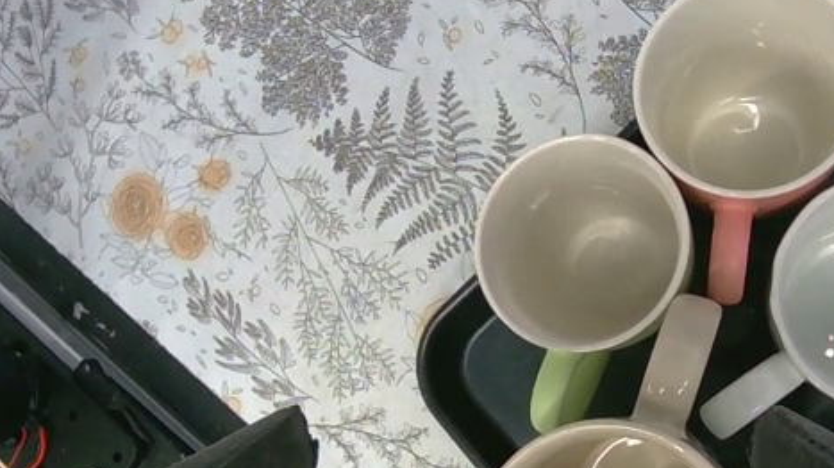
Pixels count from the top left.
Input: I want a half-size crop that excludes the pink-handled mug. Which half do I discard, right or left?
Output: Right.
Input: After rotating the image 180 degrees, would the pink-handled mug be shown lower than the handle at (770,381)?
Output: Yes.
